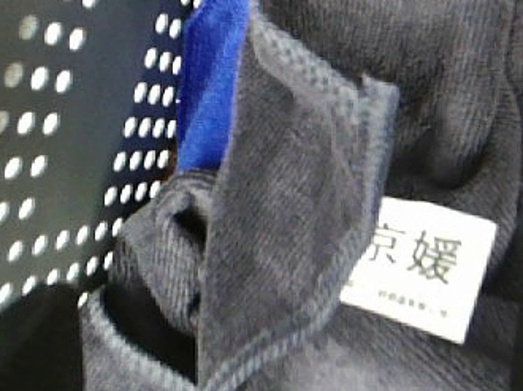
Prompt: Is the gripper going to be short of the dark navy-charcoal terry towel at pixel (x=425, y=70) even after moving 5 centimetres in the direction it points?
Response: Yes

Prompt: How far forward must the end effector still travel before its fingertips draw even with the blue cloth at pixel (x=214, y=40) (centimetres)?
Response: 11.7

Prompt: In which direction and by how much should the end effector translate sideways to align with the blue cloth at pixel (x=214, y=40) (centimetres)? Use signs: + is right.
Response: -2.1

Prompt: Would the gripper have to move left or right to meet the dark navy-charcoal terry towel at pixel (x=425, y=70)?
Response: right

